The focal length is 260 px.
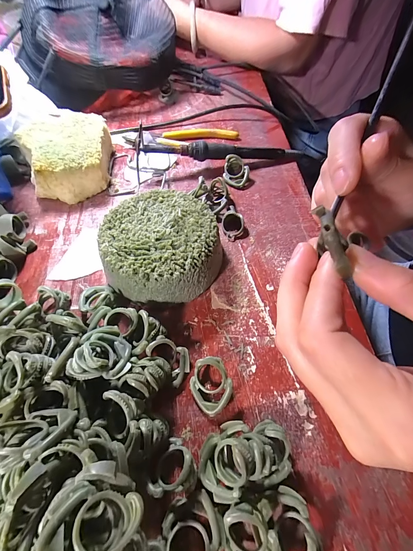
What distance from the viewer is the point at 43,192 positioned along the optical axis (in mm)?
287

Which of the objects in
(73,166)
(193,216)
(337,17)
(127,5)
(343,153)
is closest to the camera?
(343,153)

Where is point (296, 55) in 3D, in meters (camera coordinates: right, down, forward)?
(0.156, -0.383, 0.446)

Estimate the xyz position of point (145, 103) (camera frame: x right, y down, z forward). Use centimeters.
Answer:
(-9.8, -27.7, 41.2)

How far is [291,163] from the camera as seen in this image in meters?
0.331

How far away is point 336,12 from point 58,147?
463 mm

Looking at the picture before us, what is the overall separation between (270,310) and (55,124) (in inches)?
12.84

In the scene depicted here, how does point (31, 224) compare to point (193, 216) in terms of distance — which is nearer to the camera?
point (193, 216)

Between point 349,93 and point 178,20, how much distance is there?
40.7 centimetres

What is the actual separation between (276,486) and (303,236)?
0.691 ft

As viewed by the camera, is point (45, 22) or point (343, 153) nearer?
point (343, 153)

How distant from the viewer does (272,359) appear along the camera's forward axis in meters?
0.200

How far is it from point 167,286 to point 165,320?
0.034 meters

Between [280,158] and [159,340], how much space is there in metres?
0.275

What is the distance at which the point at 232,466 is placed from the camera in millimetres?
157

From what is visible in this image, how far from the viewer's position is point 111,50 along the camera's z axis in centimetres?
37.1

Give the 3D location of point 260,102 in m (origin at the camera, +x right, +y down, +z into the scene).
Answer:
(0.084, -0.269, 0.398)

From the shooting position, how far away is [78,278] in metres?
0.241

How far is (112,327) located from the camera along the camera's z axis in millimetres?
195

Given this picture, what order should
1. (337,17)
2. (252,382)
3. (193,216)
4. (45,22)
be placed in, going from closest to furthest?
(252,382) < (193,216) < (45,22) < (337,17)

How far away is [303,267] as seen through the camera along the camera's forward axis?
121 mm

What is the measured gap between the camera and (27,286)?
235 mm

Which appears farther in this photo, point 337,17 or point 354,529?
point 337,17
